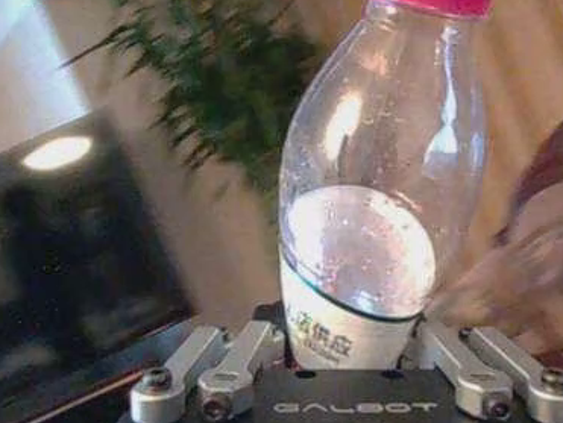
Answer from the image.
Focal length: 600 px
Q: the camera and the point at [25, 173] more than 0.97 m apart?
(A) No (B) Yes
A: B
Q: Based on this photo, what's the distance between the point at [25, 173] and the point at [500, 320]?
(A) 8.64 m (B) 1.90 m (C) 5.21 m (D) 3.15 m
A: B
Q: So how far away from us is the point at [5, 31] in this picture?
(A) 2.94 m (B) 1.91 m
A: A
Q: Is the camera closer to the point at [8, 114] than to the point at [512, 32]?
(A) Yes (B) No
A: B
